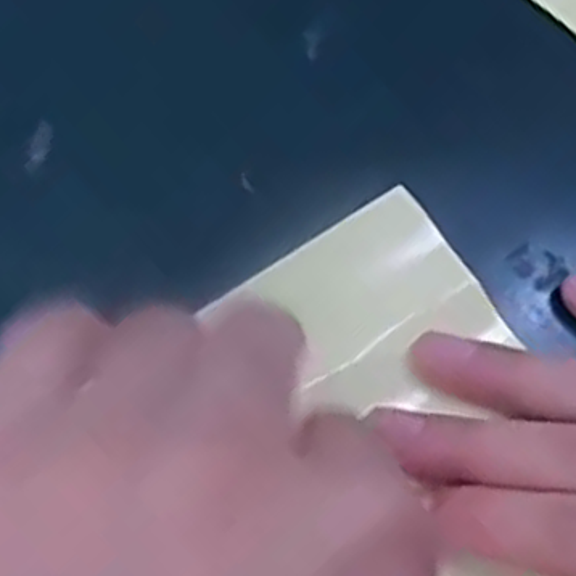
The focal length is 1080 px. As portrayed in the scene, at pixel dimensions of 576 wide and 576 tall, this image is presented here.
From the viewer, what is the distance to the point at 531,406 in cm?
24.0

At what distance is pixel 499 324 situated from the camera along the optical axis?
0.850ft

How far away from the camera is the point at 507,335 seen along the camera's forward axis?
0.258 metres

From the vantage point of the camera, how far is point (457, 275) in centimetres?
26.0

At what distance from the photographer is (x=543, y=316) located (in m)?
0.262

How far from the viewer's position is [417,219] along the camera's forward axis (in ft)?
0.865

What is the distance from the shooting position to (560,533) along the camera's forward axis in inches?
8.49
